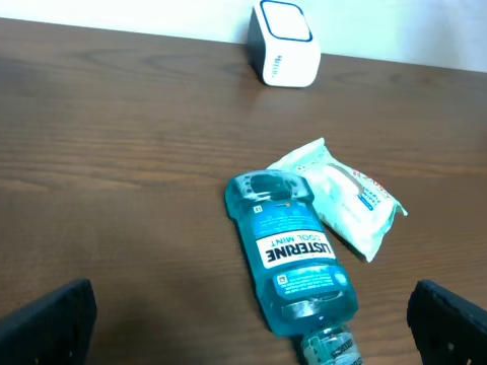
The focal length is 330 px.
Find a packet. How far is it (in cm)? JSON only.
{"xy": [356, 207], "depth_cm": 28.6}
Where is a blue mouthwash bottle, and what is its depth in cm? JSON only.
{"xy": [304, 293], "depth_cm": 21.1}
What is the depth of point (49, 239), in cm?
24.1
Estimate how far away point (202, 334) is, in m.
0.217
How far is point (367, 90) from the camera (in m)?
0.559
